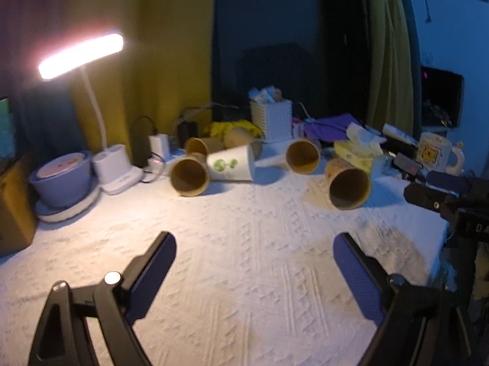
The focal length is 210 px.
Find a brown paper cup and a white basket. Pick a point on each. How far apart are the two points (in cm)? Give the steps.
Brown paper cup: at (348, 183), depth ≈ 34.4 cm
White basket: at (274, 118), depth ≈ 58.4 cm
Offset in the image plane ≈ 20.5 cm
Depth offset = 58.4 - 34.4 = 24.0 cm
Straight-line distance = sqrt(offset in the image plane^2 + depth offset^2) = sqrt(20.5^2 + 24.0^2) = 31.6 cm
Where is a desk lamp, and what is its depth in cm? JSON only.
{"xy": [116, 173], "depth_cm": 41.0}
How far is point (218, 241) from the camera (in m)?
0.273
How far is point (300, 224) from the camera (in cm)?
29.8
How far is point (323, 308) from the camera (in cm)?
17.7
